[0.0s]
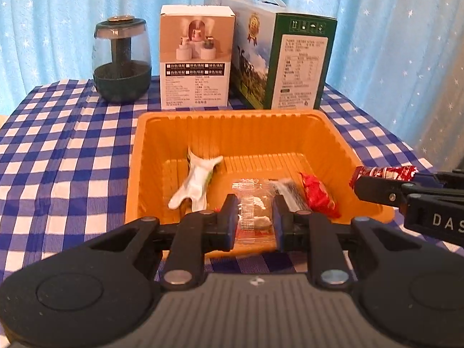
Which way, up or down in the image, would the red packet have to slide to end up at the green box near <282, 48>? up
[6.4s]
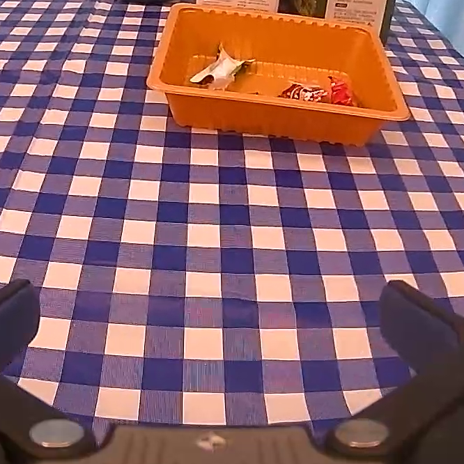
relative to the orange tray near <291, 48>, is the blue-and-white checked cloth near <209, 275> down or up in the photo down
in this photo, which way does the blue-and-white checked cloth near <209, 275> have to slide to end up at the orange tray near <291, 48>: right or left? right
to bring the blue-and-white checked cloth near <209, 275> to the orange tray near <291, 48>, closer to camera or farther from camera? farther
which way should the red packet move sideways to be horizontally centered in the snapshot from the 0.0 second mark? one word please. left
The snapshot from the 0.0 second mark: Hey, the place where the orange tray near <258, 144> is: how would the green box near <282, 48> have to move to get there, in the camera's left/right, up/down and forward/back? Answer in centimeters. 3.9 centimeters left, then 15.4 centimeters down, then 2.2 centimeters back
